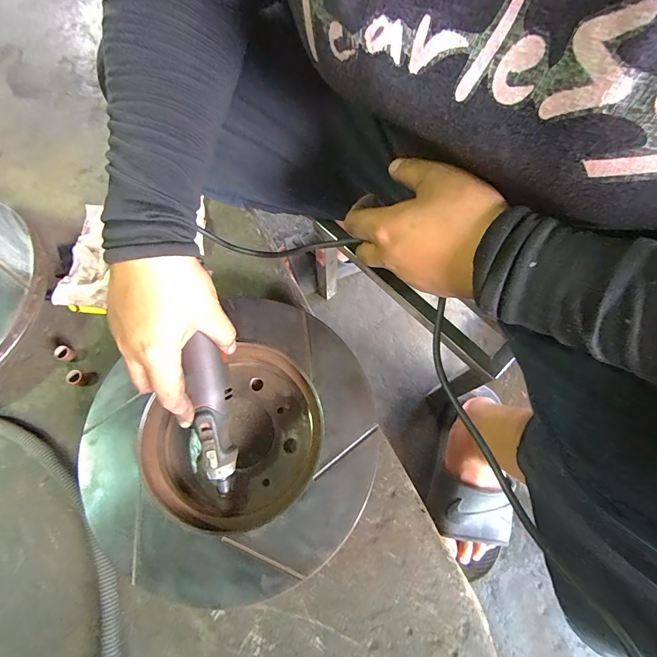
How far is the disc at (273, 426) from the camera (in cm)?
32.3
